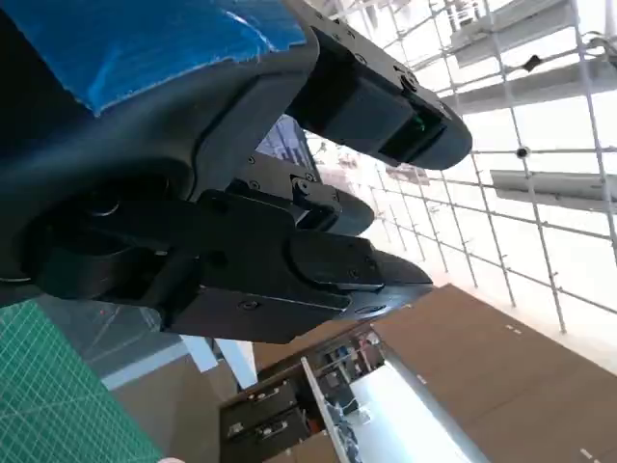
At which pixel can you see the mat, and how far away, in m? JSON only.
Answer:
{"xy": [48, 406], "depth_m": 0.327}

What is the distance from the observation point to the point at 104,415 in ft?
1.316

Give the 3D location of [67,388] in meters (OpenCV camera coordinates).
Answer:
(-0.232, 0.149, 0.362)

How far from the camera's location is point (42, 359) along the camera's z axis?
1.135 ft

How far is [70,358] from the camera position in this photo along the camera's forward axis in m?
0.389

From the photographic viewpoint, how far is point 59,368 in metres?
0.363

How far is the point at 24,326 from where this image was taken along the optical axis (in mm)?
342

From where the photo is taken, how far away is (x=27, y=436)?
0.949 feet

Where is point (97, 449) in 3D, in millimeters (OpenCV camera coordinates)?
(-205, 210, 366)

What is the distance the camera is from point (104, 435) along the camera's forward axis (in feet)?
1.266

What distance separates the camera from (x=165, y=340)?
1275mm
